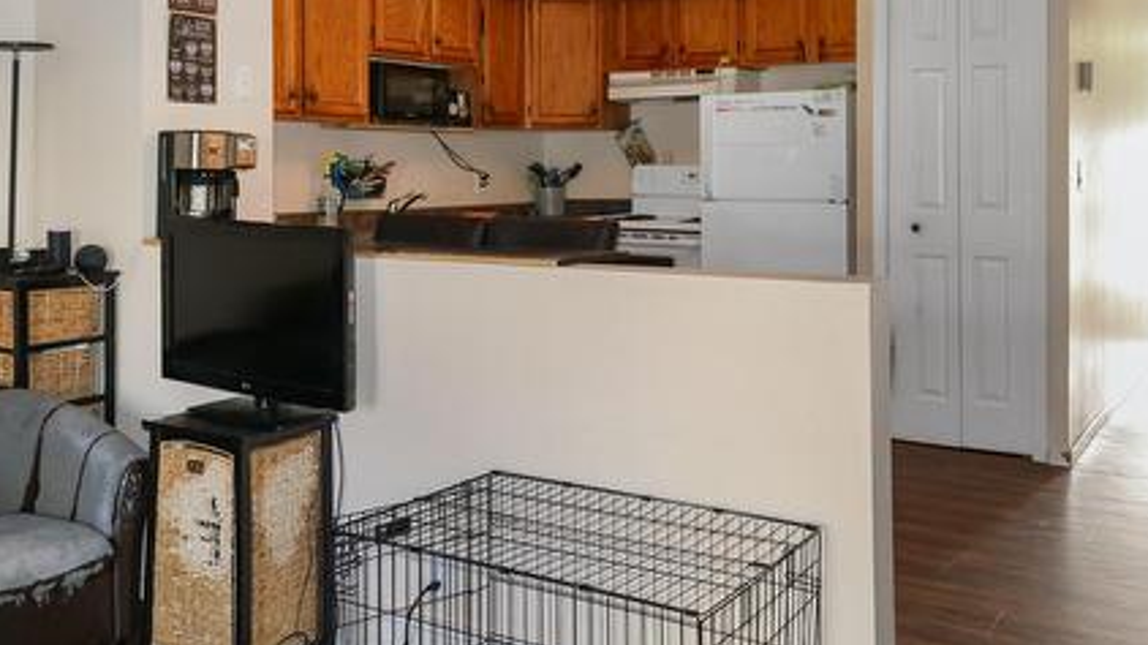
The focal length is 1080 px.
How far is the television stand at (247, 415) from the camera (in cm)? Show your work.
Opposite edges: (190, 407), (314, 423)
Real span ≈ 31.6 cm
Span in pixels = √((314 - 190)² + (423 - 407)²) = 125 px
Distance from the camera = focal length × real span / span in pixels = 1080 × 31.6 / 125 = 273.0 cm
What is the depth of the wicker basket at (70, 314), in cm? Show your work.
Opposite edges: (27, 314), (103, 314)
Real span ≈ 24.4 cm
Span in pixels = 103 - 27 = 76 px
Distance from the camera = focal length × real span / span in pixels = 1080 × 24.4 / 76 = 346.7 cm
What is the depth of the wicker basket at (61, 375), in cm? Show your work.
Opposite edges: (28, 371), (103, 371)
Real span ≈ 23.9 cm
Span in pixels = 103 - 28 = 75 px
Distance from the camera = focal length × real span / span in pixels = 1080 × 23.9 / 75 = 344.2 cm
